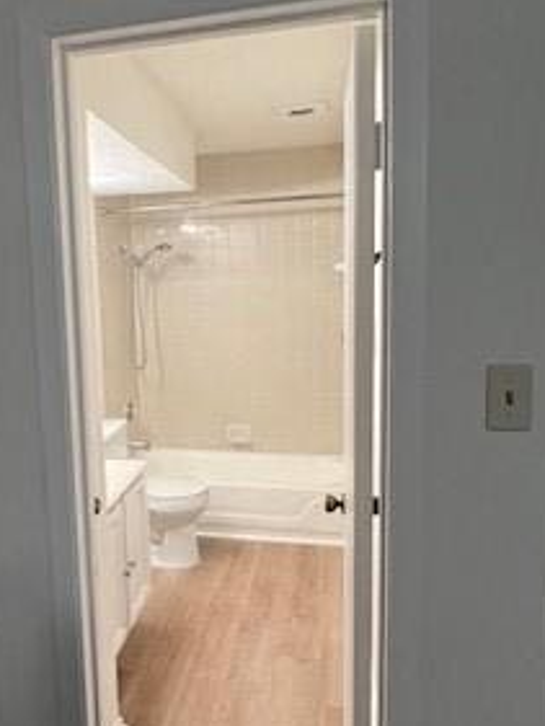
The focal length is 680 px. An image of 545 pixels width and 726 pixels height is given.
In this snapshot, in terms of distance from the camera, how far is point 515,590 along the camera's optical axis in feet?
4.12

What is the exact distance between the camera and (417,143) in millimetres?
1169

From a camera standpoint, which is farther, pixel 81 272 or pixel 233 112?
pixel 233 112

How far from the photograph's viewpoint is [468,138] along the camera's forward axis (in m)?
1.17

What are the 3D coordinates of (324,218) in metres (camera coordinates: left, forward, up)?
(-0.27, 4.37, 0.90)

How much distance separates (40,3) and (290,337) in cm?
339

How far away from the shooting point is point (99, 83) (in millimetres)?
2009

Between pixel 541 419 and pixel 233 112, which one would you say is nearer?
pixel 541 419

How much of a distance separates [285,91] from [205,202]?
139 centimetres

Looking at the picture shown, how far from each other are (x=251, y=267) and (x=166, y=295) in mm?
591

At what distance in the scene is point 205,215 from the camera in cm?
437

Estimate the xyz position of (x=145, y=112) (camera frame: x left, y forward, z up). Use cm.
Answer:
(51, 258, 96)

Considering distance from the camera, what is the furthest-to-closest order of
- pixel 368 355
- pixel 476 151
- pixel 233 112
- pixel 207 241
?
pixel 207 241 > pixel 233 112 > pixel 368 355 > pixel 476 151

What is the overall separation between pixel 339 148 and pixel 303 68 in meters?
1.53

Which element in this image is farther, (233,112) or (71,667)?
(233,112)

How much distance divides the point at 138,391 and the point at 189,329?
0.55m

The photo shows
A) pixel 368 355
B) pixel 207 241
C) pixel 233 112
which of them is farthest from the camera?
pixel 207 241

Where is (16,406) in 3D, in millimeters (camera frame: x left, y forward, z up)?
(515, 1287, -87)

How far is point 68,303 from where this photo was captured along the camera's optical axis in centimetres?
127

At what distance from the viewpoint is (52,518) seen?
1.30 m

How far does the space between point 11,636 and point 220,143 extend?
3243 millimetres

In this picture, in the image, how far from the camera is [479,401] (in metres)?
1.22

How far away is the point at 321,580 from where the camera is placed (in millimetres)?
3516
